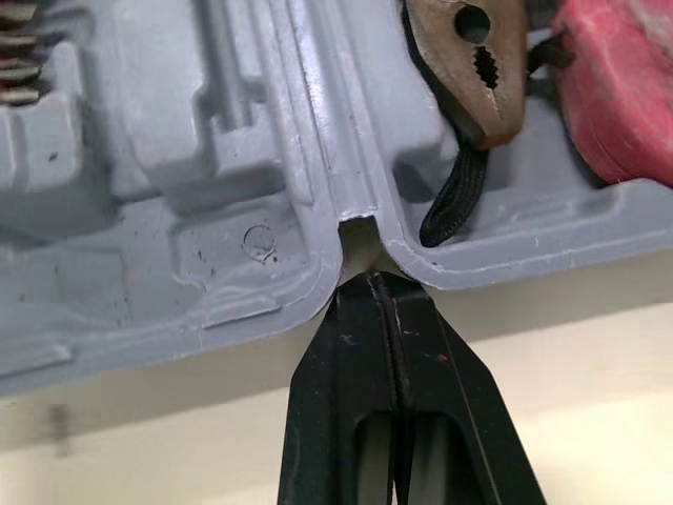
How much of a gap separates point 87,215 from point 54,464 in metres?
0.060

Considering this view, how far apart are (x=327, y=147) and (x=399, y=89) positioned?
2.2cm

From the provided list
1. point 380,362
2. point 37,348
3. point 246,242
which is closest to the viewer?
point 380,362

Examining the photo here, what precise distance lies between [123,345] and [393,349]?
2.14 inches

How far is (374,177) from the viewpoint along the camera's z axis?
87mm

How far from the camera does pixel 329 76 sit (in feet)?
0.297

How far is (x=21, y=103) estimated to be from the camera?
0.099 meters

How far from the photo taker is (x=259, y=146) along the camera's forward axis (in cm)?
9.4

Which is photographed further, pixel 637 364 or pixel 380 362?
pixel 637 364

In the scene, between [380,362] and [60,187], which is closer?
[380,362]

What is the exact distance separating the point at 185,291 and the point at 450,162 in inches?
2.86

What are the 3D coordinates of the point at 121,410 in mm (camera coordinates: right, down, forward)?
(-52, 37, 96)

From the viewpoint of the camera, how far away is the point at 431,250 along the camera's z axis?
0.276ft

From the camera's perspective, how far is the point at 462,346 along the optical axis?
2.66 inches

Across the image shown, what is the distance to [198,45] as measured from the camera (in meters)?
0.096

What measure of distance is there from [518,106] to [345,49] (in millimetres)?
42

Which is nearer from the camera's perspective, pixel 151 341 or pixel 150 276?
pixel 151 341

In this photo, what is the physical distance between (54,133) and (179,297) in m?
0.047

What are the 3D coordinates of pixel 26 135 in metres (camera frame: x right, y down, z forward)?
(-0.073, -0.028, 0.093)

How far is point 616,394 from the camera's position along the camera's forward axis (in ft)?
0.323

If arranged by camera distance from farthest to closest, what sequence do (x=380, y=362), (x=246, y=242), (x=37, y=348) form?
(x=246, y=242) > (x=37, y=348) > (x=380, y=362)

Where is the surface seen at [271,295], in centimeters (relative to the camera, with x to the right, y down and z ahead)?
(-1.4, 0.8, 8.3)

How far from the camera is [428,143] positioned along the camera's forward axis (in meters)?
0.091
